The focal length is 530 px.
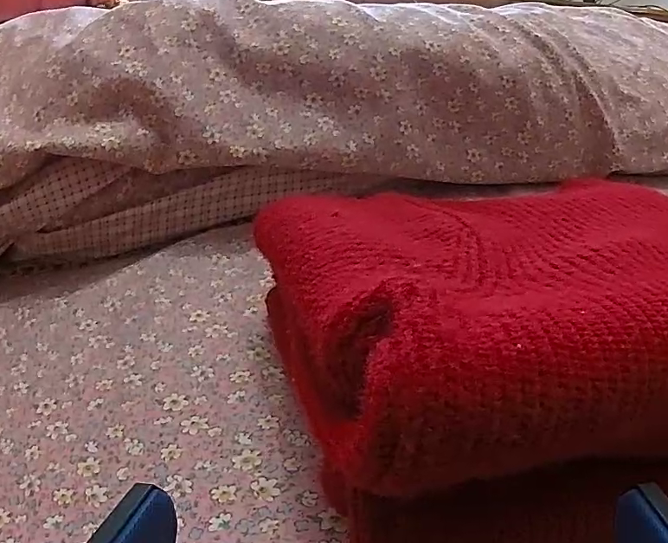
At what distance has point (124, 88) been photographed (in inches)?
12.84

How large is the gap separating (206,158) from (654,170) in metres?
0.432

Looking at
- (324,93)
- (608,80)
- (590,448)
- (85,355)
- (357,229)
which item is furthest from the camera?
(608,80)

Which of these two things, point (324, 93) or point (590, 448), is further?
point (324, 93)

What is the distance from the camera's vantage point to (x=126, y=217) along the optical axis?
355 mm

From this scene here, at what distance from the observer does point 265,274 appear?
334 millimetres

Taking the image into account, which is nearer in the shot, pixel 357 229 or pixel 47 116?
pixel 357 229

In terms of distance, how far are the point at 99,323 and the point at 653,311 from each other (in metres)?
0.280

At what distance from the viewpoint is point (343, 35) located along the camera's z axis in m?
0.362

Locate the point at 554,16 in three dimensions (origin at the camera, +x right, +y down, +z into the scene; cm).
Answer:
(22.2, -27.9, 48.6)

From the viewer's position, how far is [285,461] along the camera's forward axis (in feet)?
0.638

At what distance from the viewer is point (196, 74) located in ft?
1.115

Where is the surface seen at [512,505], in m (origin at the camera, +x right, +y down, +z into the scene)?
(0.050, 0.066, 0.134)

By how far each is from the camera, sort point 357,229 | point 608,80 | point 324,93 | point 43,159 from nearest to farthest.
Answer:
point 357,229
point 43,159
point 324,93
point 608,80

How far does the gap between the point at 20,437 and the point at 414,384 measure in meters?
0.201

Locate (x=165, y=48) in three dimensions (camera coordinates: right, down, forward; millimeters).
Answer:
(-119, -155, 334)

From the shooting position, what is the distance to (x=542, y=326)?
0.384ft

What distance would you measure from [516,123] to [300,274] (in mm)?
313

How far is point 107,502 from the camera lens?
0.575ft

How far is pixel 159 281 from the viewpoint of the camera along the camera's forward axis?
12.89 inches

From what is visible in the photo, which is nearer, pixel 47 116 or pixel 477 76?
pixel 47 116

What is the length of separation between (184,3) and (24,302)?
23.9cm

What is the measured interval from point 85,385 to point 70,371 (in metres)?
0.019
